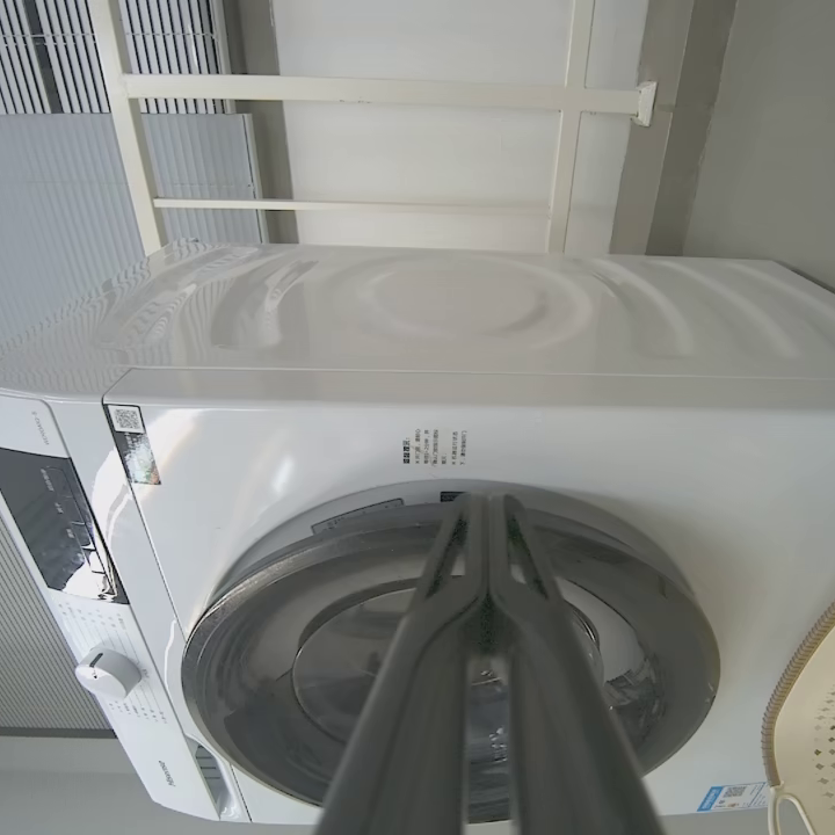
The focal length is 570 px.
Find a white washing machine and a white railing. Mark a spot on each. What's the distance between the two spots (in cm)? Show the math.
White washing machine: pixel (236, 425), depth ~ 38.4 cm
White railing: pixel (571, 100), depth ~ 98.8 cm
Difference across the image ~ 65.2 cm
Depth difference = 98.8 - 38.4 = 60.4 cm
Straight-line distance = sqrt(difference across the image**2 + depth difference**2) = sqrt(65.2**2 + 60.4**2) = 88.9 cm
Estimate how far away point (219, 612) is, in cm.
41.7
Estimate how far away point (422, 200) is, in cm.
110.1
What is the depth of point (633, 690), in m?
0.499
